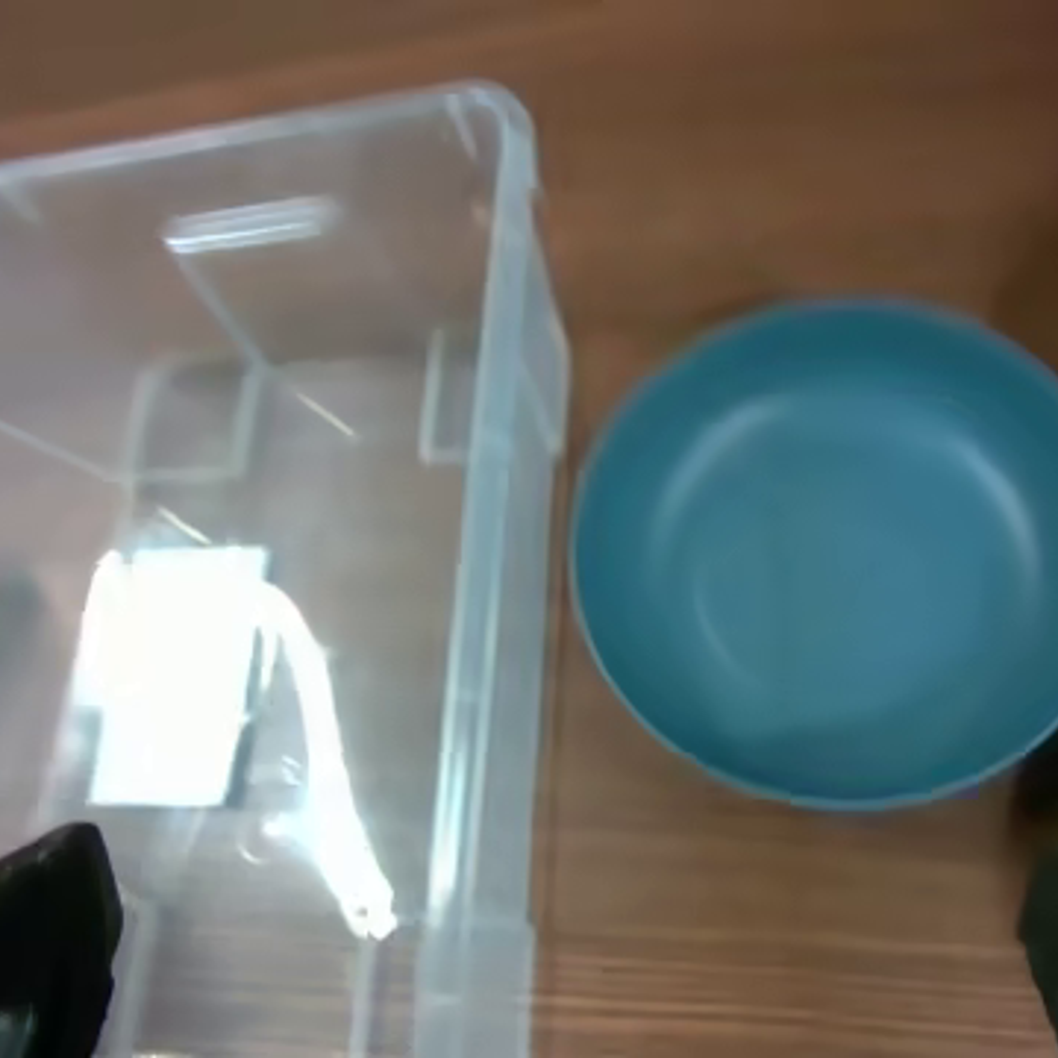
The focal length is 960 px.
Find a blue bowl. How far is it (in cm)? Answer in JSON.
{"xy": [853, 530], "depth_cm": 39.2}
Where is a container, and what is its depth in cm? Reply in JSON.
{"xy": [207, 421], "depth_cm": 48.8}
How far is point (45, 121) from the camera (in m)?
0.617
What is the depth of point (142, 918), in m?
0.399
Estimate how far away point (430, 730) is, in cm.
40.1
